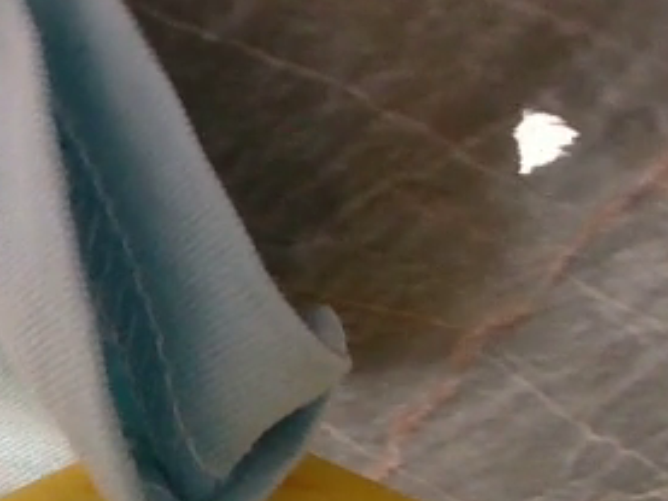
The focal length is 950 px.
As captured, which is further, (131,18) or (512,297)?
(512,297)

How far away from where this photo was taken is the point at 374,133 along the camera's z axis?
81 millimetres

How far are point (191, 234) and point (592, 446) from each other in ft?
0.166

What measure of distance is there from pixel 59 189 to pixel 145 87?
0.011 metres

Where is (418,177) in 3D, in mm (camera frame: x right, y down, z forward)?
(7, -7, 84)

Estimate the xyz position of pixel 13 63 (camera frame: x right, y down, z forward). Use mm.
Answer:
(-26, -15, 73)

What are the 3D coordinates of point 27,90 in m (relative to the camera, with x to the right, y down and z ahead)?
(-0.025, -0.013, 0.073)

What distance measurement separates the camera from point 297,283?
0.305 ft

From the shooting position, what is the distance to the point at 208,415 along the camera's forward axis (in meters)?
0.079

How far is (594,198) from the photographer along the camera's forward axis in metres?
0.084

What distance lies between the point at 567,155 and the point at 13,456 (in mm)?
68

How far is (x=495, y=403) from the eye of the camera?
100 mm

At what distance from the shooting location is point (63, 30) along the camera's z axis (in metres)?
0.071

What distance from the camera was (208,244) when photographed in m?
0.075

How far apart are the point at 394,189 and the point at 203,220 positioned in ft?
0.061

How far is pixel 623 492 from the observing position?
10.7 centimetres

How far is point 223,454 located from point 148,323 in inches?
0.53

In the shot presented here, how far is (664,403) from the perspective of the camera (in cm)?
9.8

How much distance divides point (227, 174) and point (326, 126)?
1.1 cm
